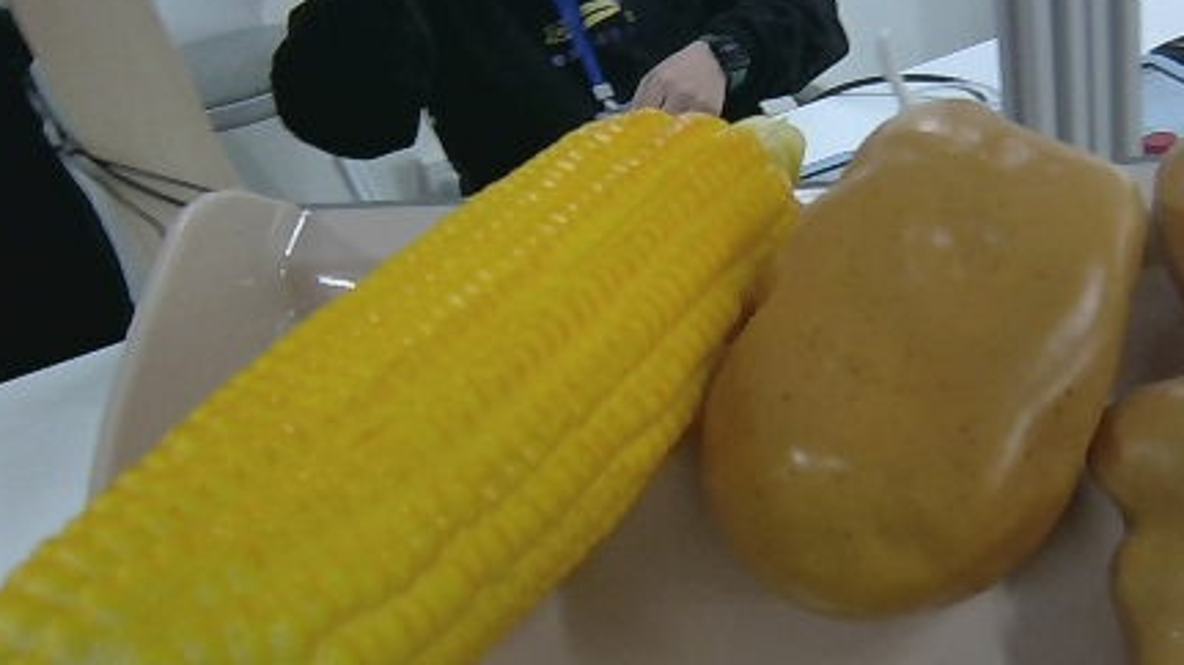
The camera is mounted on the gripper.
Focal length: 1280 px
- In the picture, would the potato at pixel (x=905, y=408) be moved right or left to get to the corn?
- Left
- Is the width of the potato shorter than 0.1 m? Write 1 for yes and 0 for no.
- 1
